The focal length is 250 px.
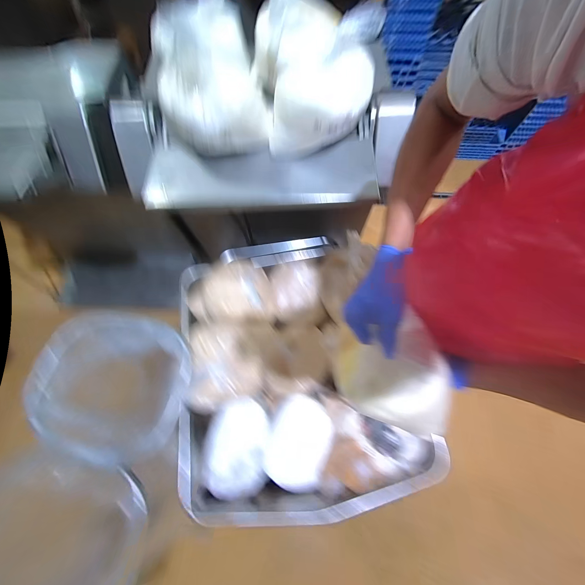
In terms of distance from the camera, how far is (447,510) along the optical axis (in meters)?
1.515

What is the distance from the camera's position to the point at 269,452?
744mm

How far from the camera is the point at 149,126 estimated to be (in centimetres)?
71.7

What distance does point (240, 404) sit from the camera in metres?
0.813

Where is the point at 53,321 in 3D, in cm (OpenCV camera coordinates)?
(-140.5, 16.8, 147.6)

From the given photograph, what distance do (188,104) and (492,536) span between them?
2409 mm

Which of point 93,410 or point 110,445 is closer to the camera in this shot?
point 110,445

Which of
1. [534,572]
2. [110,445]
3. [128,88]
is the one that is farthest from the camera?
[534,572]

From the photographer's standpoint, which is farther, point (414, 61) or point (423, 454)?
point (414, 61)

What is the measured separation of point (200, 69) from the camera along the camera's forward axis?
1.772ft

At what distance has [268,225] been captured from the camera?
89.5cm

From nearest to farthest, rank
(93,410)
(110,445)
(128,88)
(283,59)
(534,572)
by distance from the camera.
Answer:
(110,445), (93,410), (283,59), (128,88), (534,572)

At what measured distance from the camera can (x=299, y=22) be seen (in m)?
0.629

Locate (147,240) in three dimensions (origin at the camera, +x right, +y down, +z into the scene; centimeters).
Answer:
(-80.2, -28.9, 138.6)

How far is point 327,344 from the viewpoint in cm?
82.6

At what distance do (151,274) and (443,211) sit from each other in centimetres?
146.3

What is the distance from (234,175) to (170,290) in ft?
3.047

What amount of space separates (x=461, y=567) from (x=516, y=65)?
204.3 cm

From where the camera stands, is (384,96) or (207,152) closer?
(207,152)

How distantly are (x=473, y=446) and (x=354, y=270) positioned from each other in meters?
1.911

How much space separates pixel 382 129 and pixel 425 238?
0.482 meters

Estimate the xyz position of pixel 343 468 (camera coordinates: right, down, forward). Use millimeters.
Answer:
(131, 456, 649)

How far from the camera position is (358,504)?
0.607 metres
